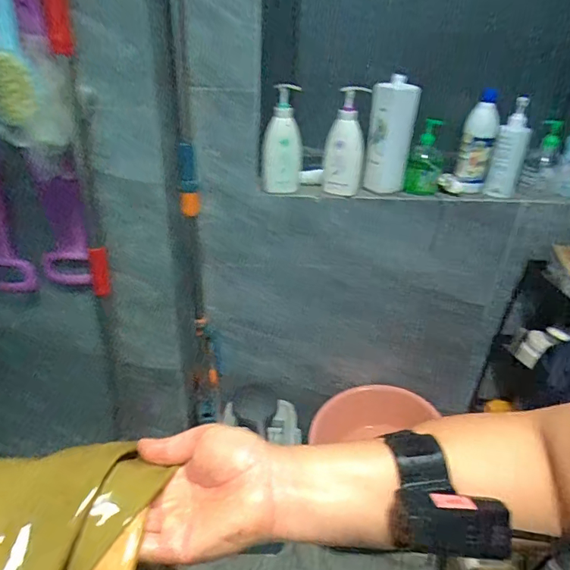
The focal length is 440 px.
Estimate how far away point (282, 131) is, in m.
0.974
